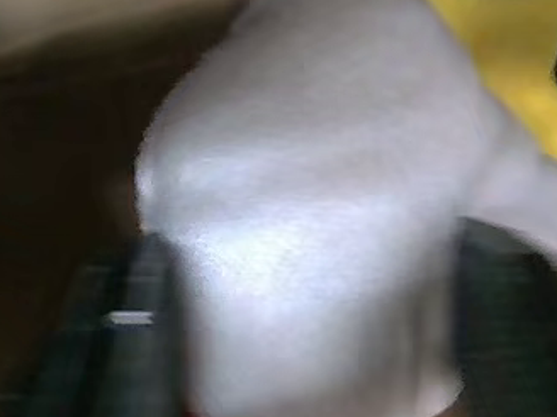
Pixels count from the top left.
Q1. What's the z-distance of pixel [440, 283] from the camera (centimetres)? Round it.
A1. 9 centimetres

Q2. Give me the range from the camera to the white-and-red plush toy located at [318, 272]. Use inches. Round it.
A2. 3 inches

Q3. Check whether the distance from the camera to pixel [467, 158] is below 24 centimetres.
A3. yes

